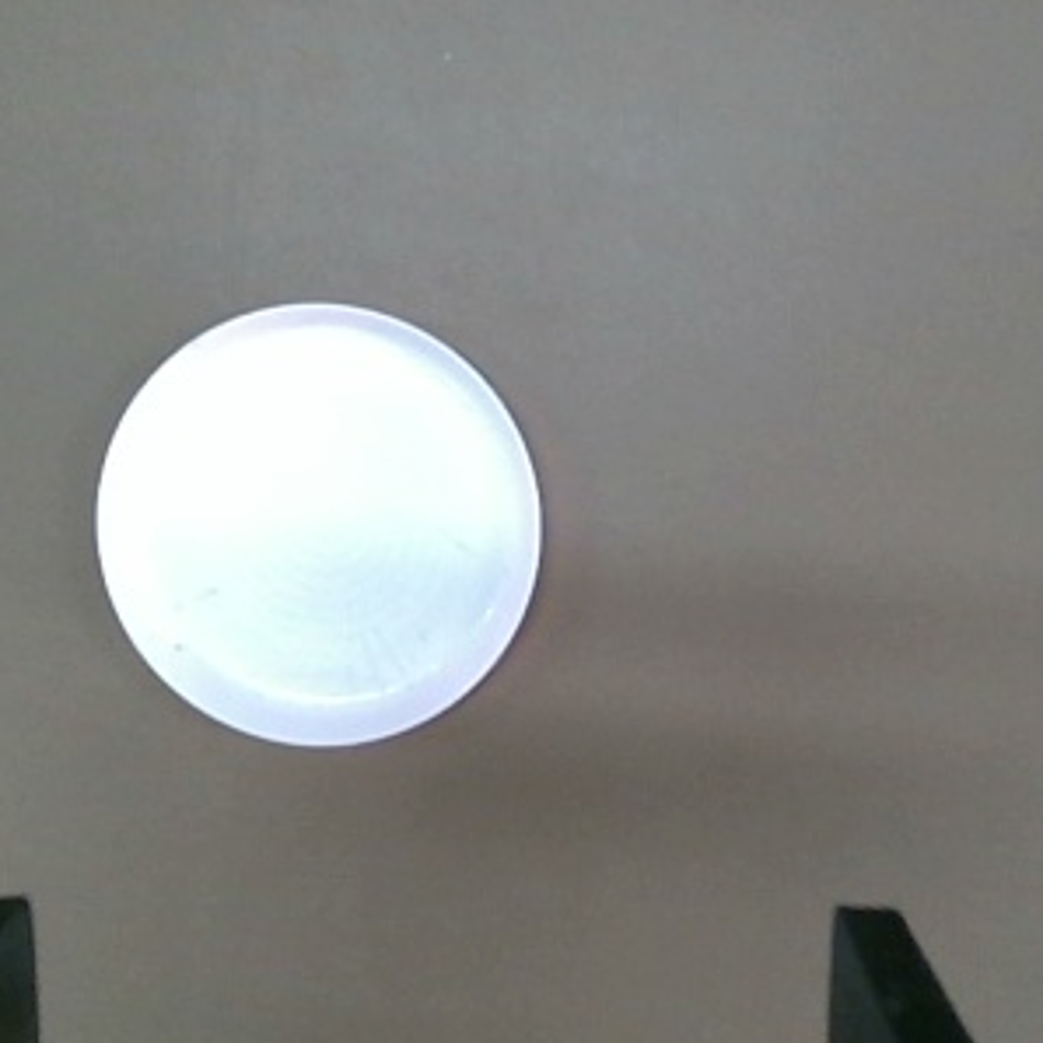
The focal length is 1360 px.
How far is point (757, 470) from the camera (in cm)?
56.7
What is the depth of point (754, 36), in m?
0.55
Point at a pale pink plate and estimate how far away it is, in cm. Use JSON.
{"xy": [320, 523], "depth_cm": 57.0}
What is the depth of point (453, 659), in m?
0.57
